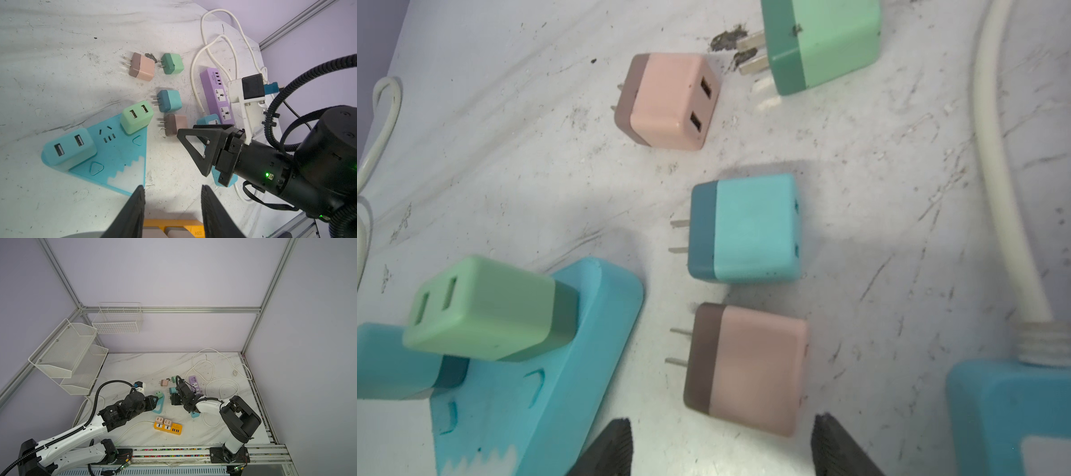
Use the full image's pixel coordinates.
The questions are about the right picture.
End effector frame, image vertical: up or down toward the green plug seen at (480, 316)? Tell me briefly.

Should be up.

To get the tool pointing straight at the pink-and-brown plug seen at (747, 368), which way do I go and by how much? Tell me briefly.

Jog 1.2 centimetres to the right and 0.3 centimetres up.

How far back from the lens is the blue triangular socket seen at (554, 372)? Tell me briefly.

I'd estimate 13.4 centimetres.

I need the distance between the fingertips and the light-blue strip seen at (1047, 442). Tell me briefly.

8.6 centimetres in a straight line.

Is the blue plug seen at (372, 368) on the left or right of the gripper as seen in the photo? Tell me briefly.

Hmm, left.

